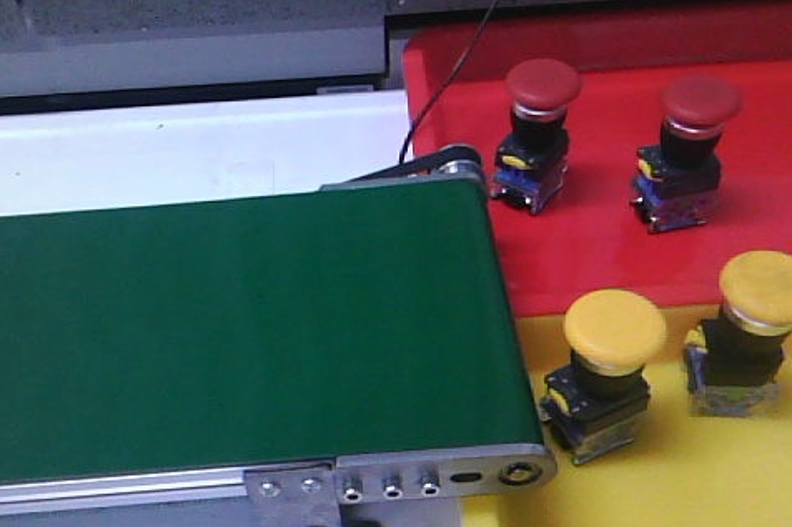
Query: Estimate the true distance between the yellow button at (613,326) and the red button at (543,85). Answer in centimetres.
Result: around 16.2 centimeters
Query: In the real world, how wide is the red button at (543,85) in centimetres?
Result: around 3.7 centimeters
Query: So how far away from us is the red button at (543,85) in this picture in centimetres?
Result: around 41.7 centimeters
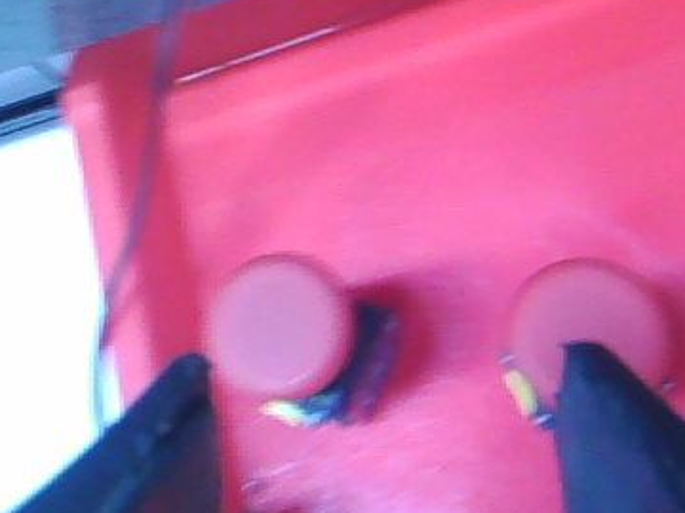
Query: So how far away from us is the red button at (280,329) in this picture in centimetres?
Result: around 23.0 centimeters
